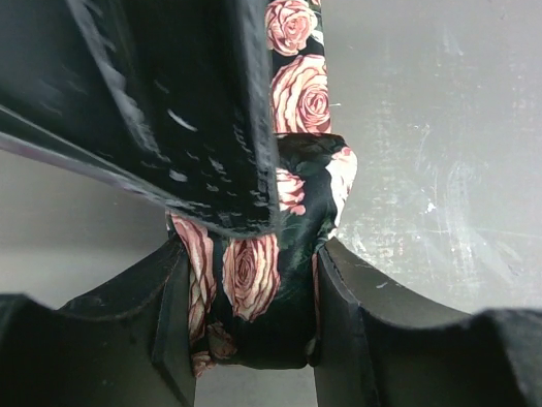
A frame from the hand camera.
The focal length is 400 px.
Is 40 mm more than the distance from the fingertips to the floral fabric seen at (253, 313)? Answer yes or no.
No.
